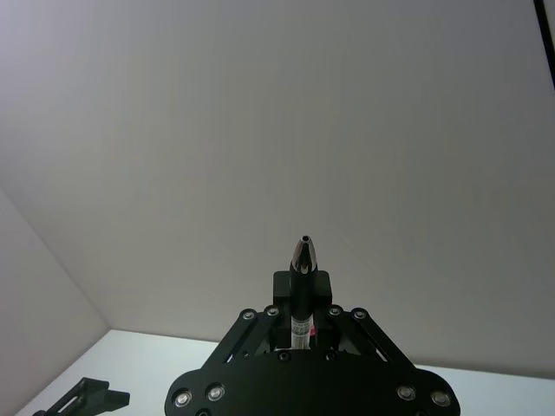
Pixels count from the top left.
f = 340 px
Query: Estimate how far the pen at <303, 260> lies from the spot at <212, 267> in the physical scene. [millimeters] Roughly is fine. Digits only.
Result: 385
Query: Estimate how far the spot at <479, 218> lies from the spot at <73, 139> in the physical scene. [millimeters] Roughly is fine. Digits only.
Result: 553
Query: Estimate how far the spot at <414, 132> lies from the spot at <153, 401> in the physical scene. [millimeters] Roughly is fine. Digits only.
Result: 562
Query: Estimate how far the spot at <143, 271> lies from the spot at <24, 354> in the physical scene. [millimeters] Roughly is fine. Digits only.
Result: 377
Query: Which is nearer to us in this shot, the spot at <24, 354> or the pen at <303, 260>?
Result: pen at <303, 260>
